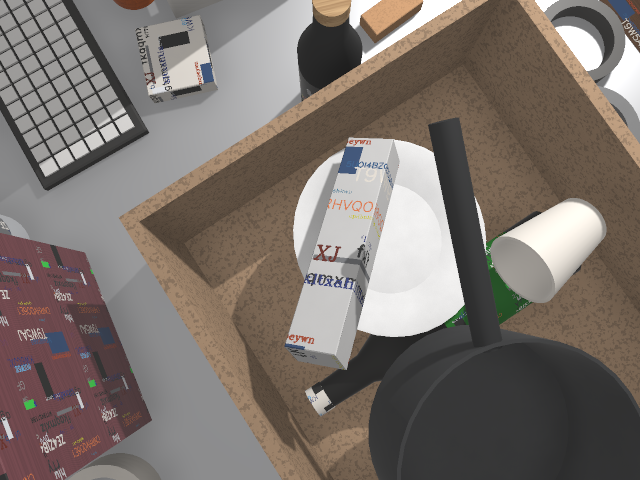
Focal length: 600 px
more distant: the box at (388,16) or the bottle at (327,46) = box
d(the bottle at (327,46), the box at (388,16)) (mm) = 201
depth to the spot at (21,271) (mm) = 498
the spot at (492,116) z distance from camera (mm) = 682
the spot at (539,475) camera range (mm) = 561
the spot at (327,161) ↔ the spot at (539,475) distance (mm) = 355
the spot at (187,316) depth estimate (mm) = 492
depth to the spot at (498,258) (mm) = 568
